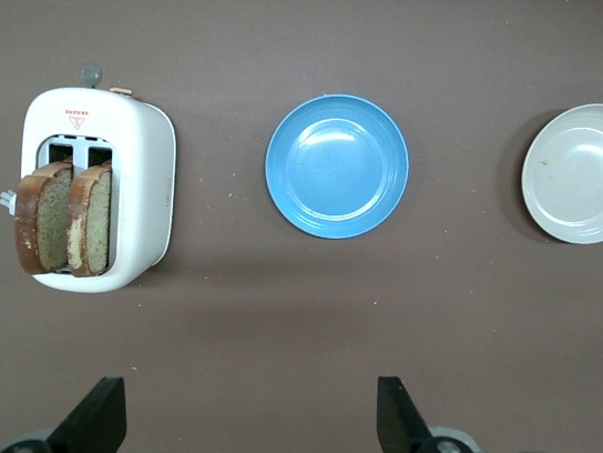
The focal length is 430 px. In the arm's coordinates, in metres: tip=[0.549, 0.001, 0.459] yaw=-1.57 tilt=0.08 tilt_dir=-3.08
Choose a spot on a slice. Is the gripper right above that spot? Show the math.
Slice: at (40, 204)
Going straight down, the gripper lands at: (271, 213)
Error right in the image ≈ -0.209 m
Error up in the image ≈ 0.045 m
Image right, in the arm's axes = (cos(yaw), sin(yaw)) = (cos(-1.57), sin(-1.57)) = (0.001, -1.000)
Image up, in the arm's axes = (-sin(yaw), cos(yaw)) = (1.000, 0.001)
Move = error right × image right + error up × image up = -0.209 × (0.001, -1.000) + 0.045 × (1.000, 0.001) = (0.045, 0.209) m
Goal = tip + move = (0.549, 0.001) + (0.045, 0.209) = (0.594, 0.210) m
Distance to move = √(0.045² + 0.209²) = 0.214 m
Lined up (within 0.02 m)? 0.214 ≥ 0.02, so no
